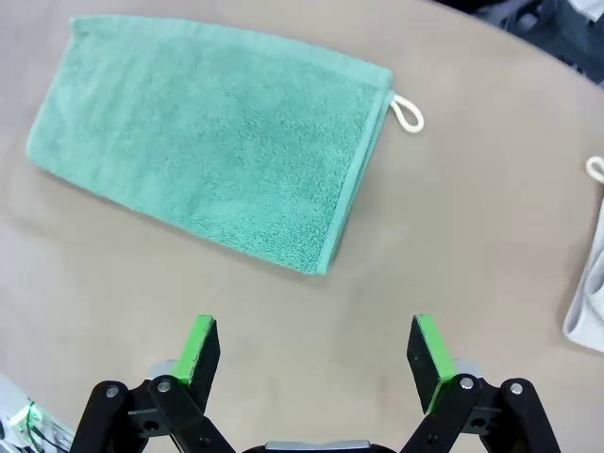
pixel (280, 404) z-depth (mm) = 288
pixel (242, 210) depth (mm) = 259
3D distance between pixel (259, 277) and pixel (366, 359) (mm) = 114
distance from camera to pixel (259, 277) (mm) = 277
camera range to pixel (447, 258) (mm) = 256
